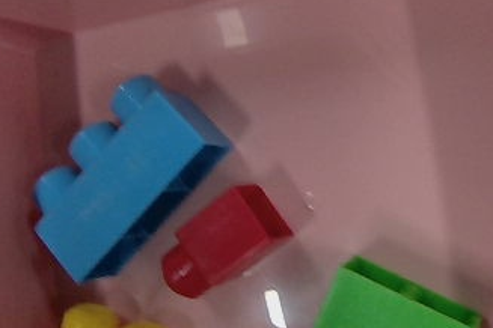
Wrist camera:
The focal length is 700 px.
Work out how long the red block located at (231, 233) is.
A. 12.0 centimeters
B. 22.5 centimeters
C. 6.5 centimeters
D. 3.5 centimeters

C.

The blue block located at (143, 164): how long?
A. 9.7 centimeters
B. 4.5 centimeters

A.

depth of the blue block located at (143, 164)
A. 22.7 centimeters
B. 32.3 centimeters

B.

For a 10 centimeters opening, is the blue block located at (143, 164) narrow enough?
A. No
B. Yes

B.

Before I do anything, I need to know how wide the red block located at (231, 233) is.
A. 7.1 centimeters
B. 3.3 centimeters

B.

